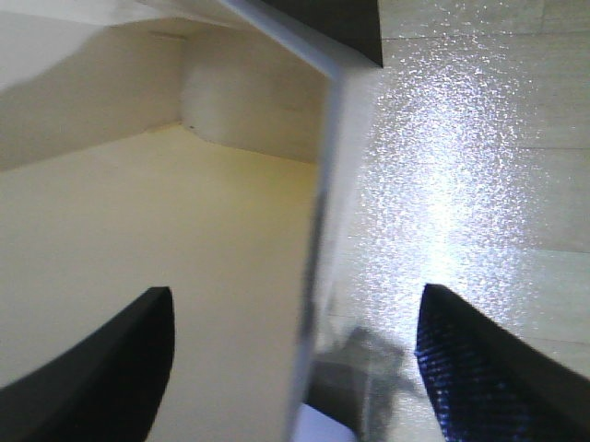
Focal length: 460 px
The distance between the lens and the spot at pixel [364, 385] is 692 mm.
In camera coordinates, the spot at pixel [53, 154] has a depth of 408 mm.
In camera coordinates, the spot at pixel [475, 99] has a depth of 556 mm.
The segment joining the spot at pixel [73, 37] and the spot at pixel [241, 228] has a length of 227 mm.
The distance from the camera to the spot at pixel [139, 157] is 485 mm.
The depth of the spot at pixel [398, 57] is 565 mm.
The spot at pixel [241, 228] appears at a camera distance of 396 mm.
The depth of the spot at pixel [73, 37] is 408 mm.
